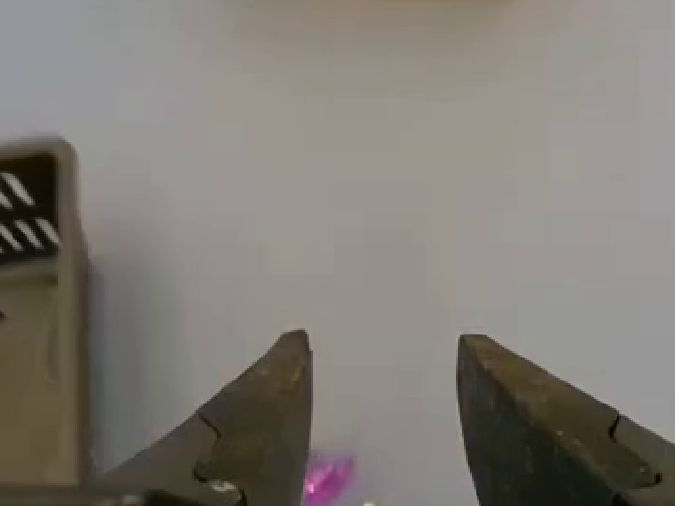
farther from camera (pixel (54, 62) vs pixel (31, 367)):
pixel (54, 62)
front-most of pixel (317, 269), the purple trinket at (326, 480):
the purple trinket at (326, 480)
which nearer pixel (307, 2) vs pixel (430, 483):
pixel (430, 483)
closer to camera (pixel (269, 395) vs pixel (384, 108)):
pixel (269, 395)
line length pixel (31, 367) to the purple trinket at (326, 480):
104 millimetres
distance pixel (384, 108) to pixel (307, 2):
60 millimetres
